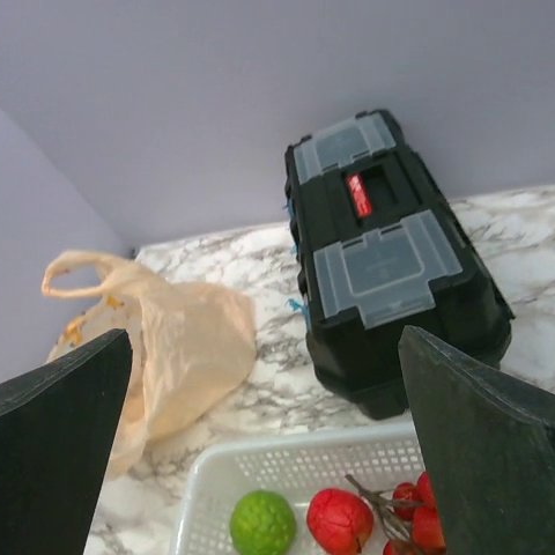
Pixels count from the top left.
The red round fruit near [340, 519]: still ahead of the fingertips after they advance 0.06 m in the direction they face? (Y/N) -> N.
Exercise: find the lateral displacement from the fingertips to the red round fruit near [340, 519]. -> Roughly 0.06 m to the right for the red round fruit near [340, 519].
